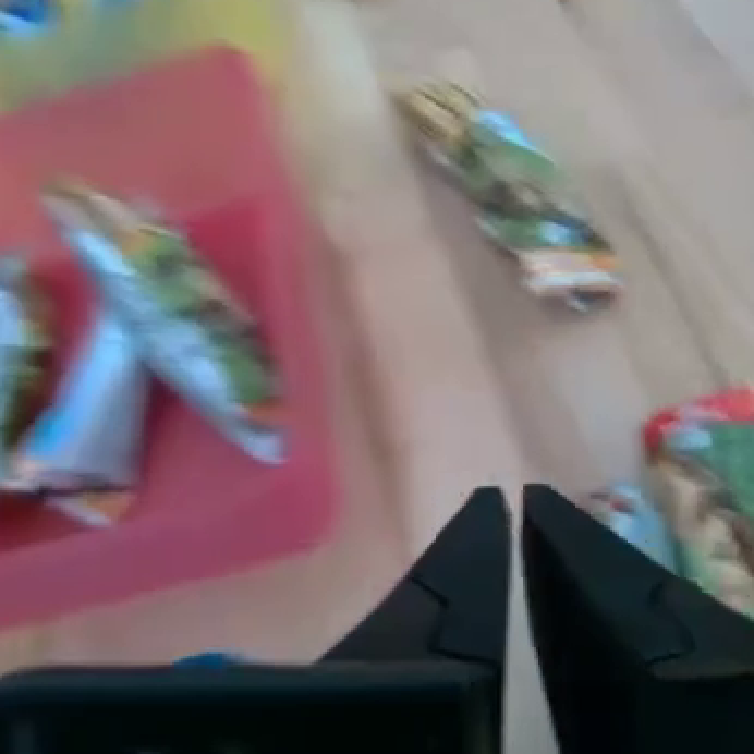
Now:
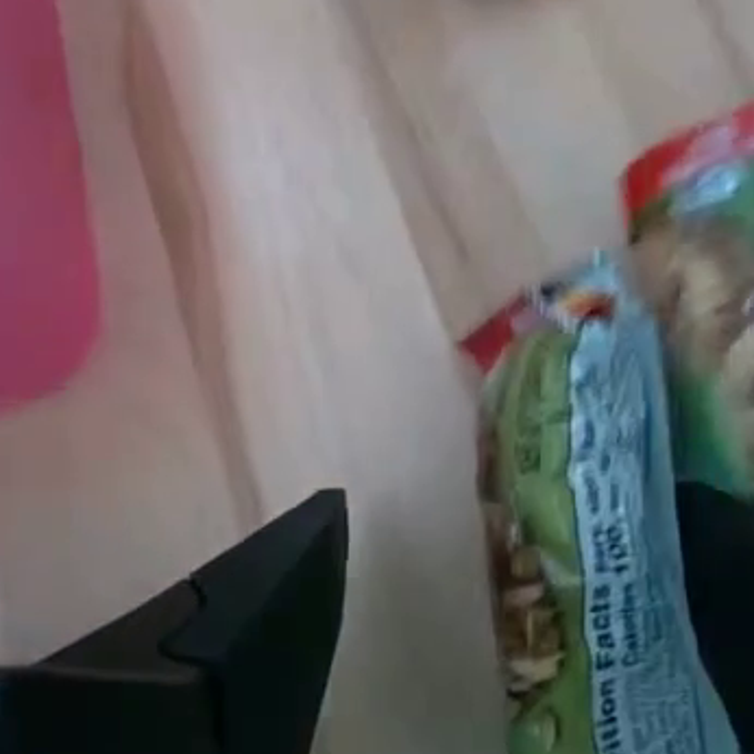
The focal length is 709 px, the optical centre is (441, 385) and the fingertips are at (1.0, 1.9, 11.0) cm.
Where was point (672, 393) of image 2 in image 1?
[675, 550]
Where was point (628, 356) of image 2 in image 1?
[637, 534]
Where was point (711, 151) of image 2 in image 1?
[689, 425]
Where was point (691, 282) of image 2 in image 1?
[680, 490]
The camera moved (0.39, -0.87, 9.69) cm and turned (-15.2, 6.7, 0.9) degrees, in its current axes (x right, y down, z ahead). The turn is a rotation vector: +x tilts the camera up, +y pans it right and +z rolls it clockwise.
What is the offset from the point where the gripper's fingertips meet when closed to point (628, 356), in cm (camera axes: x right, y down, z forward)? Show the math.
Match in image 1: (637, 534)
Lens distortion: small
With the camera's turn undone = (637, 534) rotated by (15.2, -6.7, -0.9) degrees = (548, 340)
Parallax in x = 548 - 628 = -80 px
Pixels from centre = 548 - 441 = 107 px
Depth = (focal length * move right - pixels from centre * move ahead) / parallax = (709 * 0.39 - 107 * 9.69) / (-80) = (276.51 - 1036.83) / (-80) = -760.32 / (-80) = 9.5 cm
Right of the camera = (x - centre x) * depth / focal length = (628 - 441) * 9.5 / 709 = 2.5 cm
Down from the camera = (y - centre y) * depth / focal length = (356 - 385) * 9.5 / 709 = -0.4 cm
From the fingertips = (right, down, depth) - fingertips = (2.5, -0.4, 9.5) - (1.0, 1.9, 11.0) = (1.5, -2.3, -1.5) cm
Would closing now pinch that exact spot? no
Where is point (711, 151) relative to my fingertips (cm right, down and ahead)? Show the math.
Match in image 1: (689, 425)
Lens distortion: small
With the camera's turn undone = (689, 425) rotated by (15.2, -6.7, -0.9) degrees = (602, 233)
Parallax in x = 602 - 711 = -109 px
Pixels from centre = 602 - 441 = 161 px
Depth = (focal length * move right - pixels from centre * move ahead) / parallax = (709 * 0.39 - 161 * 9.69) / (-109) = (276.51 - 1560.09) / (-109) = -1283.58 / (-109) = 11.8 cm
Right of the camera = (x - centre x) * depth / focal length = (711 - 441) * 11.8 / 709 = 4.5 cm
Down from the camera = (y - centre y) * depth / focal length = (151 - 385) * 11.8 / 709 = -3.9 cm
From the fingertips = (right, down, depth) - fingertips = (4.5, -3.9, 11.8) - (1.0, 1.9, 11.0) = (3.5, -5.8, 0.8) cm
Would closing now pinch that exact spot? no
